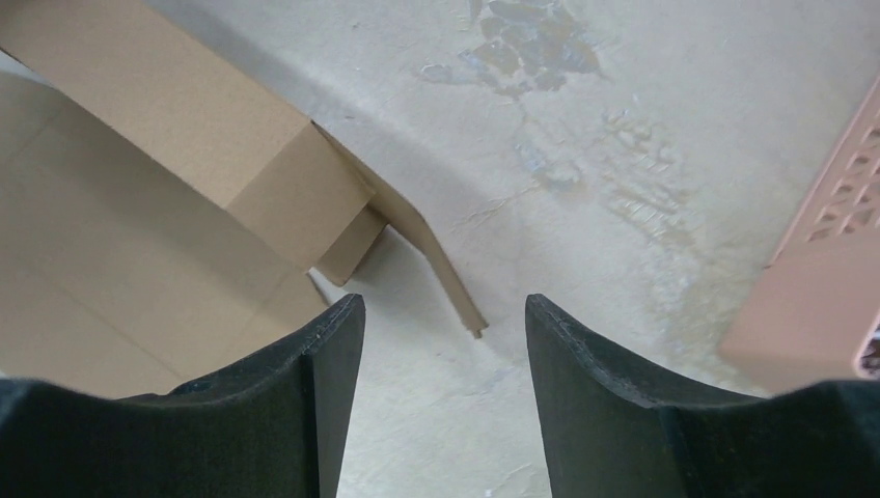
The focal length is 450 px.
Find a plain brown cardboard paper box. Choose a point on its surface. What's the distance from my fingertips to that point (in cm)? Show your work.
Where the fingertips would meet: at (443, 302), depth ~ 15.0 cm
Plain brown cardboard paper box: at (209, 123), depth ~ 16.8 cm
Ahead = object depth - fingertip depth = 16.8 - 15.0 = 1.8 cm
Right of the fingertips ~ -8.8 cm
Down from the fingertips ~ -6.5 cm
Distance = sqrt(ahead**2 + right**2 + down**2) = sqrt(1.8**2 + (-8.8)**2 + (-6.5)**2) = 11.1 cm
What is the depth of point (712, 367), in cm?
26.5
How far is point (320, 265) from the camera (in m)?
0.252
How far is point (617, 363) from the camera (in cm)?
8.7
